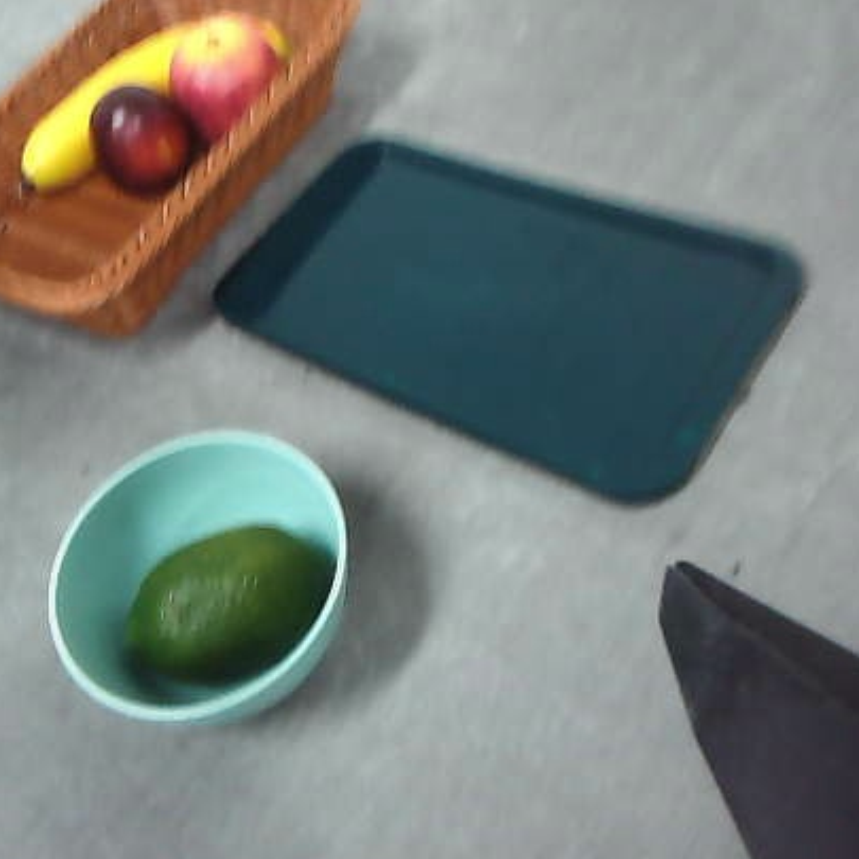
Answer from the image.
(1) Suppose the dark tray near (582, 331) gets nudged to the left in the picture; would it end up more centred?
Solution: yes
(2) Suppose a sheet of paper hides the photo's right half. Would most of the teal bowl near (200, 484) be hidden?
Solution: no
